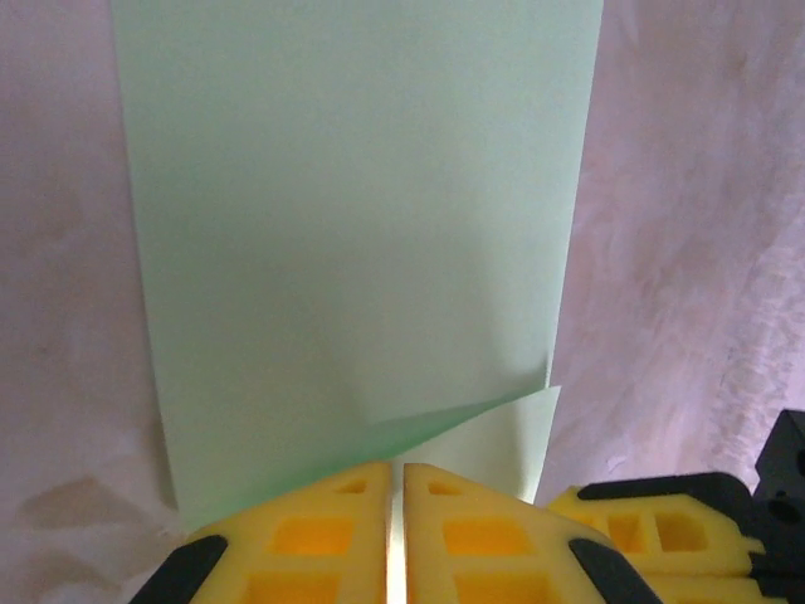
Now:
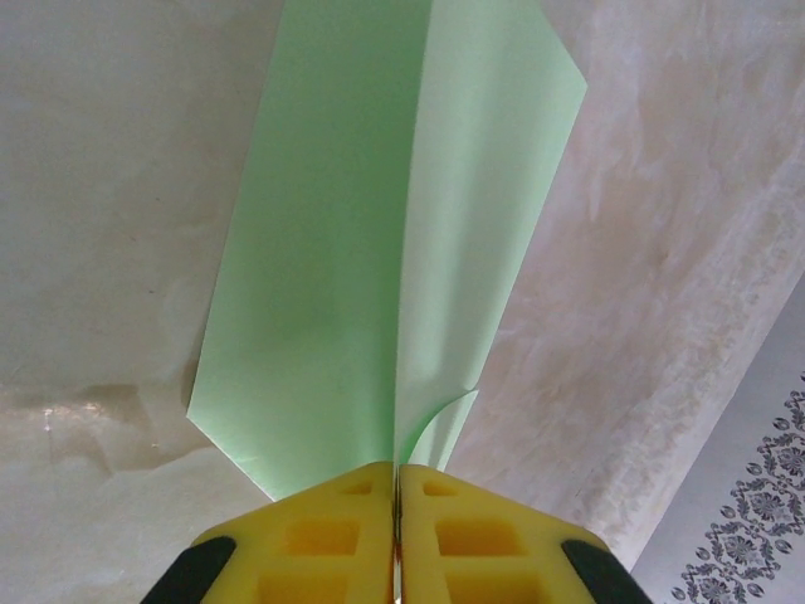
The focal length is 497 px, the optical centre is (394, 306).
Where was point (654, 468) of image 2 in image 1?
[797, 319]
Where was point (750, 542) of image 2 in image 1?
out of view
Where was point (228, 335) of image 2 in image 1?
[189, 365]
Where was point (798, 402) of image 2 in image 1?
out of view
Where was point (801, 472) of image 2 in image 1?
out of view
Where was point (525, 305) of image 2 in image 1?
[583, 184]
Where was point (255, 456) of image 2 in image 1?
hidden
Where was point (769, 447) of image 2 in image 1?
out of view
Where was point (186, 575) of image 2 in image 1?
on the gripper
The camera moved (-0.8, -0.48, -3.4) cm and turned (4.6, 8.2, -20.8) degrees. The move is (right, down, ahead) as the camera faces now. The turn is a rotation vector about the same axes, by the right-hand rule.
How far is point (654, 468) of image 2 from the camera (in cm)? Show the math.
Match in image 1: (797, 319)
Lens distortion: small
Corrected for the turn = (797, 319) rotated by (-4.6, -8.2, 20.8) degrees = (663, 475)
Shift in x = 663 - 654 = 9 px, too small to triangulate
Depth ≈ 42.0 cm
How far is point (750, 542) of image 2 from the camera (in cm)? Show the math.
Match in image 1: out of view, so can't triangulate
Depth ≈ 54.9 cm
